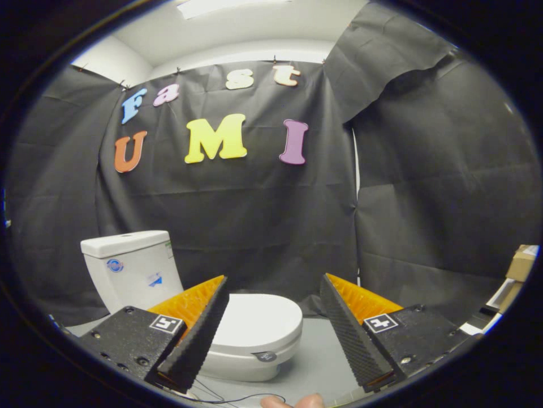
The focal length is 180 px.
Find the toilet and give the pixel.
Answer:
(250,334)

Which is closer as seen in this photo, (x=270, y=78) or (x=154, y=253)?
(x=154, y=253)

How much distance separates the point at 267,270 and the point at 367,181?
0.885 m

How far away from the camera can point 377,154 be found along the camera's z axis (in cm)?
73.0

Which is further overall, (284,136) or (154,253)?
(284,136)

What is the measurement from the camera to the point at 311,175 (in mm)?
1050

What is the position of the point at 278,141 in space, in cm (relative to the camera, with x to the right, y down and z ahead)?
(4.0, -42.1, 102.5)

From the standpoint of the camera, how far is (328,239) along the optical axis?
3.419 ft

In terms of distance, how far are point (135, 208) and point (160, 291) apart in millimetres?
805

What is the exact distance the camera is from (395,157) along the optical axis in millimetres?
609

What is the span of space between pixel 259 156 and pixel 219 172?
0.258 meters

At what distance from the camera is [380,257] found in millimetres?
679

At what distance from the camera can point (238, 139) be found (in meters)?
0.997

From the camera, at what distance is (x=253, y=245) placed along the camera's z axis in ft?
3.672

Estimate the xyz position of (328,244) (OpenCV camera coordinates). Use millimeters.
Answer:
(344, 281, 1045)

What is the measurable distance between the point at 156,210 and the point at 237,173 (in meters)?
0.617

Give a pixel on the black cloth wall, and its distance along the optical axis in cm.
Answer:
(261, 226), 110.8 cm

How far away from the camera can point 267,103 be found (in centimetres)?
97.9

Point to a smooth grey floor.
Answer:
(317, 362)

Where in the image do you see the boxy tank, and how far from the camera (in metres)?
(132, 266), 0.395 metres
